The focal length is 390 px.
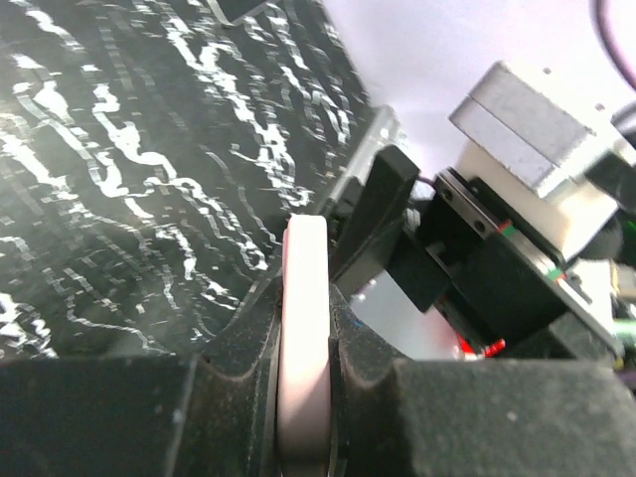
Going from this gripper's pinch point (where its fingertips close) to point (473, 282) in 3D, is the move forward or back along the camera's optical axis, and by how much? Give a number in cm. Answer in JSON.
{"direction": "forward", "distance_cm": 3.1}

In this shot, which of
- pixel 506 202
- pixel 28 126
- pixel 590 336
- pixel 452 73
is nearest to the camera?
pixel 590 336

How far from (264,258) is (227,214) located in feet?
0.238

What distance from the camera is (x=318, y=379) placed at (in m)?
0.092

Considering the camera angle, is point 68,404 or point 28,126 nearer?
point 68,404

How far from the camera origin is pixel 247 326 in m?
0.095

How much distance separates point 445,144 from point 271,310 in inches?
27.17

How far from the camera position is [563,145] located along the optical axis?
0.350ft

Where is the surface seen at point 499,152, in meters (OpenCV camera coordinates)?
(0.058, -0.027, 0.118)

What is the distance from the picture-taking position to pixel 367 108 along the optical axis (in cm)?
65.9

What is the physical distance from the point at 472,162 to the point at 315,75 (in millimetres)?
442

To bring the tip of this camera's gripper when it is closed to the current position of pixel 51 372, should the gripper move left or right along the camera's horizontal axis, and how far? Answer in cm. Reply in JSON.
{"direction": "left", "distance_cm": 2.0}

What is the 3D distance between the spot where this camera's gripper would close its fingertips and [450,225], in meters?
0.086

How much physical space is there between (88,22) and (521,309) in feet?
1.258

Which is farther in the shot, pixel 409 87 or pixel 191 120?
pixel 409 87

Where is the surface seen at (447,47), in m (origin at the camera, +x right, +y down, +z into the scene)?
(0.204, -0.289, 0.574)

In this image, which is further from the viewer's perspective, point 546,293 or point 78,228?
point 78,228

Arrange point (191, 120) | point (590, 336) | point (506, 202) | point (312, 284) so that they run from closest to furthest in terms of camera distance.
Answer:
point (312, 284) < point (590, 336) < point (506, 202) < point (191, 120)

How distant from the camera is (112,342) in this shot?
321 millimetres

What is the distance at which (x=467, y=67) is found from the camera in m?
0.586

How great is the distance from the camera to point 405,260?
0.226 meters

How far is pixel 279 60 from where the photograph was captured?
19.64 inches

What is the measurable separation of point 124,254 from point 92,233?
31mm

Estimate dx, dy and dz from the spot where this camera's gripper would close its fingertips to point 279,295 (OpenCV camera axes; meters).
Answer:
(-0.008, -0.001, -0.028)

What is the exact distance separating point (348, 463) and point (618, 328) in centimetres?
271.9

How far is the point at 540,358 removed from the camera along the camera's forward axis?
0.145 meters

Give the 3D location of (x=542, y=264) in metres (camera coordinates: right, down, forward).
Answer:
(0.091, 0.009, 0.152)
